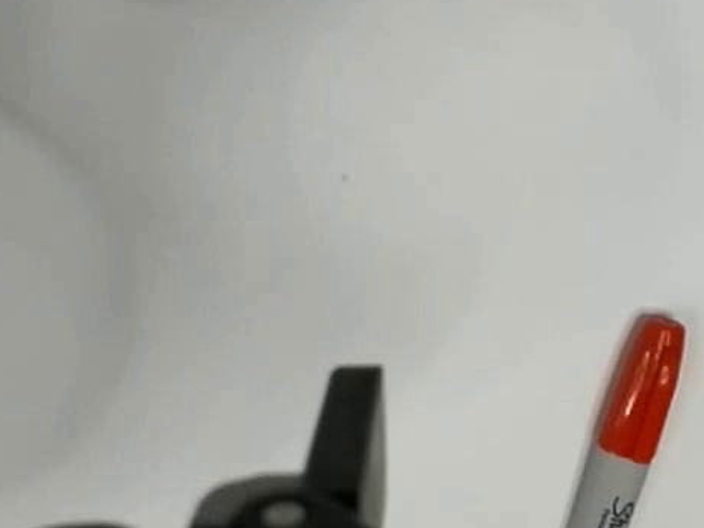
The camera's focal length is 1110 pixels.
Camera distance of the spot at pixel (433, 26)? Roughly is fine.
13 in from the camera.
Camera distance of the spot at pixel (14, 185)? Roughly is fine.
13 in from the camera.
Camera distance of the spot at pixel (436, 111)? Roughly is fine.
14 in from the camera.
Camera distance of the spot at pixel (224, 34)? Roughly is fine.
13 in from the camera.
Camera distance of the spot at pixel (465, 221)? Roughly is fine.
14 in from the camera.
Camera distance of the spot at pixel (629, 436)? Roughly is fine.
15 in from the camera.
